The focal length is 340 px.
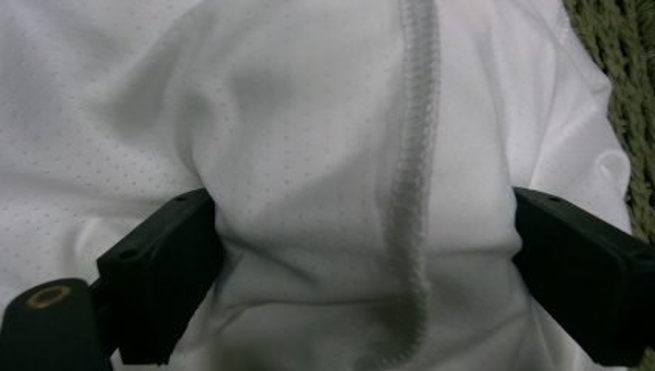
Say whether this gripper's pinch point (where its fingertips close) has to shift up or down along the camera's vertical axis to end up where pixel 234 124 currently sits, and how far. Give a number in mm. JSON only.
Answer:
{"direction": "up", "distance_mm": 22}

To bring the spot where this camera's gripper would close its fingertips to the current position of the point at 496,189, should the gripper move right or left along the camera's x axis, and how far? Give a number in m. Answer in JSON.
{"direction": "right", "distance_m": 0.028}

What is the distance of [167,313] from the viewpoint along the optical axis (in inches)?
2.63

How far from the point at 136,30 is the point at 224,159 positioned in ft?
0.156

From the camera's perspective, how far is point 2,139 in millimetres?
88

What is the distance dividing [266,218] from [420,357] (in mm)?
46

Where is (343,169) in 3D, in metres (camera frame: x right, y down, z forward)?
(0.003, -0.004, 0.071)

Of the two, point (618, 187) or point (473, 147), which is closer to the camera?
point (473, 147)

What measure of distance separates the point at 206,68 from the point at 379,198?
52 millimetres

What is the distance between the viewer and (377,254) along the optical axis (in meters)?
0.073

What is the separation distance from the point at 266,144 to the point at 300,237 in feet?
0.071

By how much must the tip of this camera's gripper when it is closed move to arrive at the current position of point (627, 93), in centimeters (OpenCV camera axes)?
(10.0, -4.1, 0.9)

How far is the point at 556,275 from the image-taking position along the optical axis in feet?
0.239

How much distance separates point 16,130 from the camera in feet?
0.292

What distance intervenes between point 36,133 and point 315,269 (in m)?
0.083

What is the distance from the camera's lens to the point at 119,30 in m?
0.091

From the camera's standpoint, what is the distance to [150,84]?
0.296 ft

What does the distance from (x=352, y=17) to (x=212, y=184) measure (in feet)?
0.162

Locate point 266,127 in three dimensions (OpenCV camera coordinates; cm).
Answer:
(-1.4, -1.3, 7.5)

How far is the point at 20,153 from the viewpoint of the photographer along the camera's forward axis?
88 mm

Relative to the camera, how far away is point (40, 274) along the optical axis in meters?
0.084

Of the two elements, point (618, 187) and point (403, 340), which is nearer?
point (403, 340)

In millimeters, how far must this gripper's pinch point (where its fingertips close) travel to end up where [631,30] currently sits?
123

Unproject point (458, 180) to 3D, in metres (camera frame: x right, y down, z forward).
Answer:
(0.028, -0.001, 0.073)

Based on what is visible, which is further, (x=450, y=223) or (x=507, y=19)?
(x=507, y=19)
